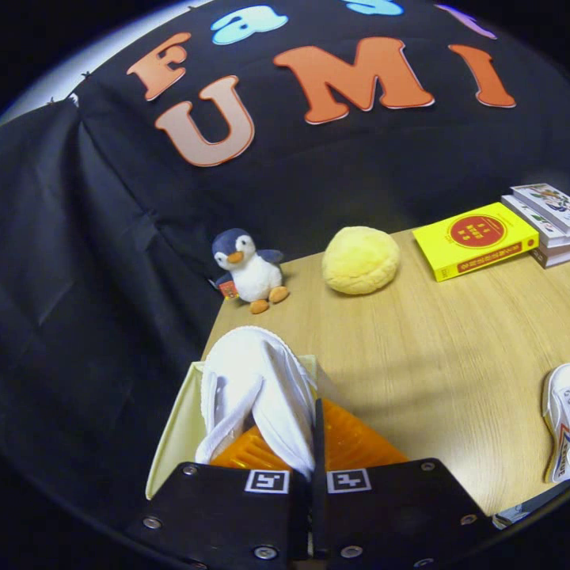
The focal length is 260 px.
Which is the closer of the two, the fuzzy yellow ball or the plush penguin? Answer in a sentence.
Comparing the fuzzy yellow ball with the plush penguin, the nearer to the camera is the fuzzy yellow ball.

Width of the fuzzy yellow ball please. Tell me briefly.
The width of the fuzzy yellow ball is 15.7 cm.

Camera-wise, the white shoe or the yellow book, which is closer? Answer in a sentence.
Looking at the white shoe and the yellow book, what sits nearer the lens is the white shoe.

